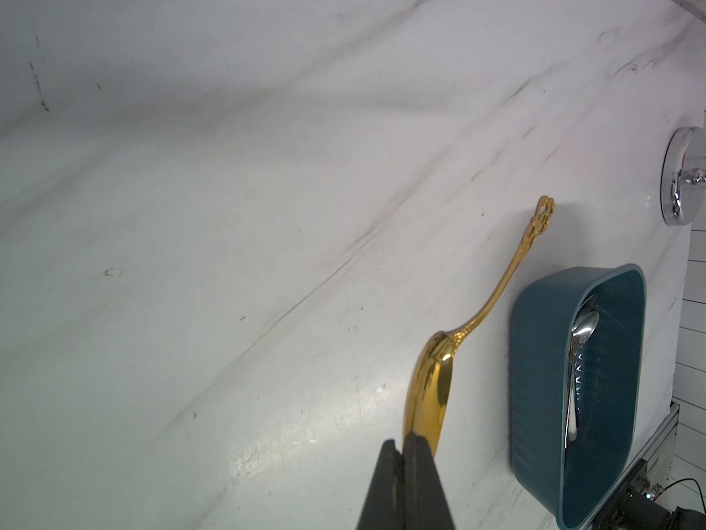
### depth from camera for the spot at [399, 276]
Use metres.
0.230 metres.

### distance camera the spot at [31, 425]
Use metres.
0.154 metres.

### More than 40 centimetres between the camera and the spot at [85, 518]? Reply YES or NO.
NO.

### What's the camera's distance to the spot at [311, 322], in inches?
8.0 inches.

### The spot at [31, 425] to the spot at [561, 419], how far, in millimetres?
323 millimetres.

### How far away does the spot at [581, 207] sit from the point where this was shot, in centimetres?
33.5 centimetres.

